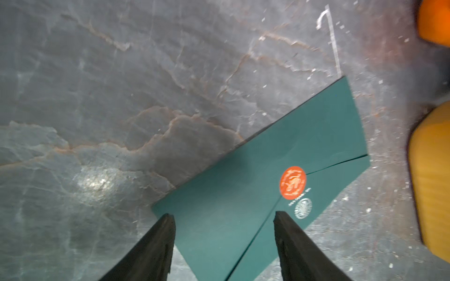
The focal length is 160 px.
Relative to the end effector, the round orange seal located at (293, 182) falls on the right.
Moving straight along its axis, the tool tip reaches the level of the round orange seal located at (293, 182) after 55 mm.
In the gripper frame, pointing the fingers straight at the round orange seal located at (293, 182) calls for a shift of 67 mm right and 20 mm down.
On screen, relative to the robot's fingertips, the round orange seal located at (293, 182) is higher.
